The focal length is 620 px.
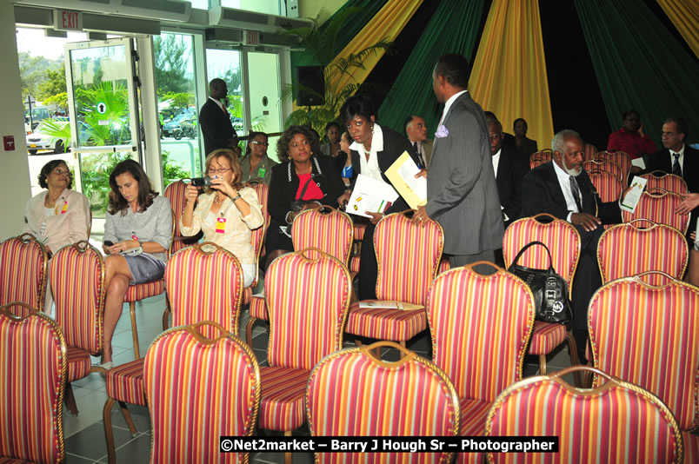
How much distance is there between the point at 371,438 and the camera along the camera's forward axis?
5.72 feet

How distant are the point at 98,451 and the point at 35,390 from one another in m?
1.02

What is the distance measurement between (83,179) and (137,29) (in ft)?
7.14

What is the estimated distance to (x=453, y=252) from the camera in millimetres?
3430

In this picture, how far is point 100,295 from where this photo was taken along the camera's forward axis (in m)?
3.25

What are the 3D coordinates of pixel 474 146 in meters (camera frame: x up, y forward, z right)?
(0.45, 3.23, 0.65)

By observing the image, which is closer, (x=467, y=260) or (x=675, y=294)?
(x=675, y=294)

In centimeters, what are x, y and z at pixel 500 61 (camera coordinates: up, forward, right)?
(274, 991, 241)

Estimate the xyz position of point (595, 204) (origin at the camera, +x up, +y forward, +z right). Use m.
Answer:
(0.18, 4.11, 1.63)

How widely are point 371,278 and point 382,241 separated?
23.1 inches

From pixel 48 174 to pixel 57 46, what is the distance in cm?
432

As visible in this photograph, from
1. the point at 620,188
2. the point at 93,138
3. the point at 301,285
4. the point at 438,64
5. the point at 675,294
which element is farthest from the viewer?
the point at 93,138

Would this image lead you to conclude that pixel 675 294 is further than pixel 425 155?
No

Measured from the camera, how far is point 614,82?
9.45 metres

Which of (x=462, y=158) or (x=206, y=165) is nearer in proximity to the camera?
(x=462, y=158)

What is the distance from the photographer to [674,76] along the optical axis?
888cm

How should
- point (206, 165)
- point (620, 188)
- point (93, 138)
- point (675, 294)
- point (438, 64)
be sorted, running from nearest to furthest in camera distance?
point (675, 294) → point (438, 64) → point (206, 165) → point (620, 188) → point (93, 138)

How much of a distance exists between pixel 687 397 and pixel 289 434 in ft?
4.97

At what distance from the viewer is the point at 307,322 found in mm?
2797

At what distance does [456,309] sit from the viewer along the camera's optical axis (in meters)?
2.54

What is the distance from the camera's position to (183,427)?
1.98 m

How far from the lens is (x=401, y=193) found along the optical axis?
12.4 feet

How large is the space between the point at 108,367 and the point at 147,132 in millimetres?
5626
